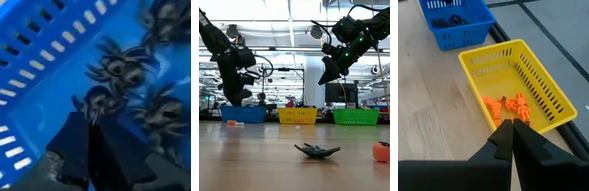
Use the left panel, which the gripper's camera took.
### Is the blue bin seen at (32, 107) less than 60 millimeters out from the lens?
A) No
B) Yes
A)

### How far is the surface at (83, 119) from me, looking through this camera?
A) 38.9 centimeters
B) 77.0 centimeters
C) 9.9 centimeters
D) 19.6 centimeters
C)

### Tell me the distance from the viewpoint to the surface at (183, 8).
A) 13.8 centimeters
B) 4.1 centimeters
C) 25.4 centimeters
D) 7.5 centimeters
A)

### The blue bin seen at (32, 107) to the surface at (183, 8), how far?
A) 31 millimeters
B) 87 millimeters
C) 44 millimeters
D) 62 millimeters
B)

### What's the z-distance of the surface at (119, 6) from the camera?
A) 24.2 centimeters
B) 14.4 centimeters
B)

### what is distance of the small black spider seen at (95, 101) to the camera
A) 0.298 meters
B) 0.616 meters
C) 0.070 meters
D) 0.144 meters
D)

